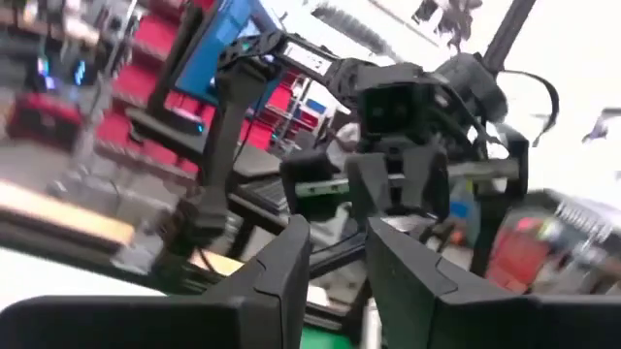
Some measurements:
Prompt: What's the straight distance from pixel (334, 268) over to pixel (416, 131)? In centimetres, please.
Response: 41.0 centimetres

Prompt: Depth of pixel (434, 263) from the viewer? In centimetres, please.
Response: 7.0 centimetres

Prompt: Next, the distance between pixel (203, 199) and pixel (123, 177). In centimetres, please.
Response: 256.8 centimetres

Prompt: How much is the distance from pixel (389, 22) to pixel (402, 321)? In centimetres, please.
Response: 413.6 centimetres

